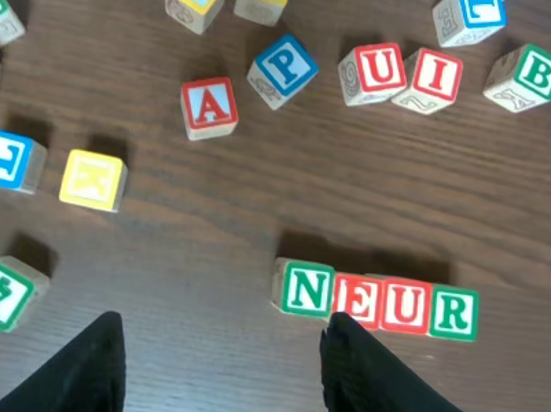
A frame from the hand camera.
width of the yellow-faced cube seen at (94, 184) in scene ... 0.034 m.
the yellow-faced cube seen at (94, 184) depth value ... 0.252 m.
